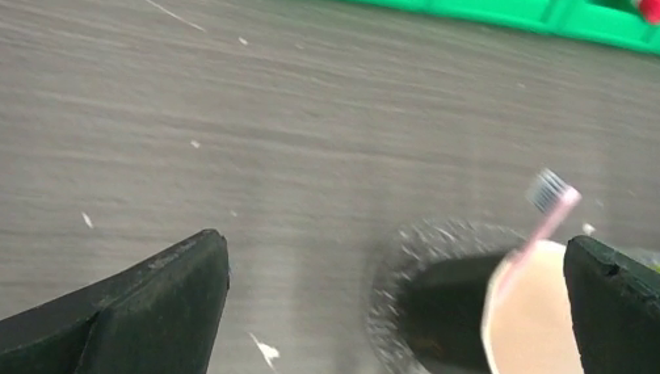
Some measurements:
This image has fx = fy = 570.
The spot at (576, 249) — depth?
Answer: 133 millimeters
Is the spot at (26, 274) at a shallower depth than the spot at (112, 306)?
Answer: nope
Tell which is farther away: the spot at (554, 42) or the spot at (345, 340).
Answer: the spot at (554, 42)
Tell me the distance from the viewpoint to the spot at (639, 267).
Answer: 108 millimeters
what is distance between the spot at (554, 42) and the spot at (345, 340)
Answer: 306 millimeters
